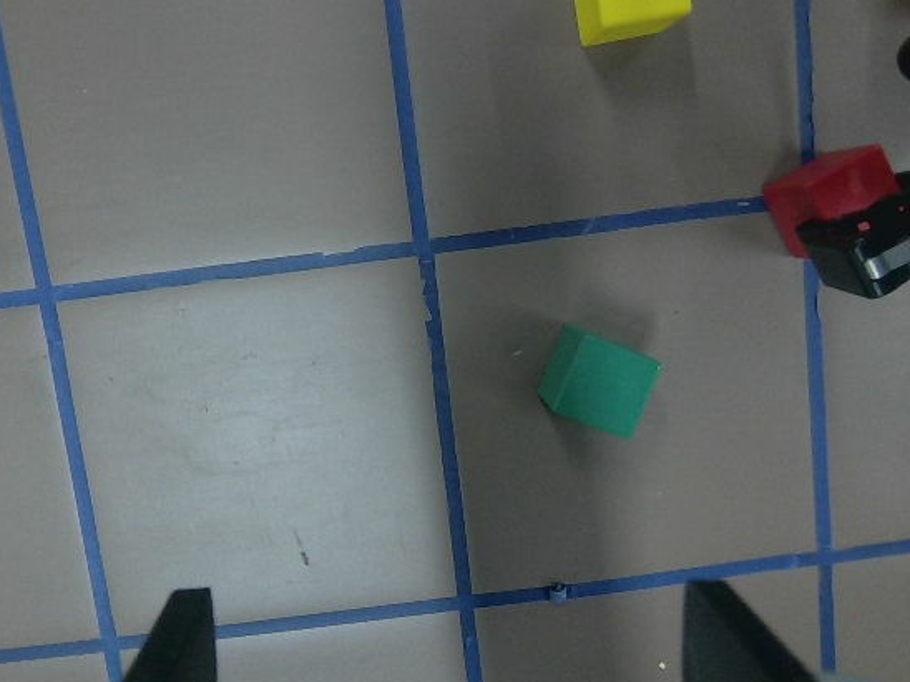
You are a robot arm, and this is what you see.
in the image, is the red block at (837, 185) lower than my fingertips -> No.
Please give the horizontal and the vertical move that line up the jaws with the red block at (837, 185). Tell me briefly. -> 9.3 inches to the right and 4.1 inches up should do it.
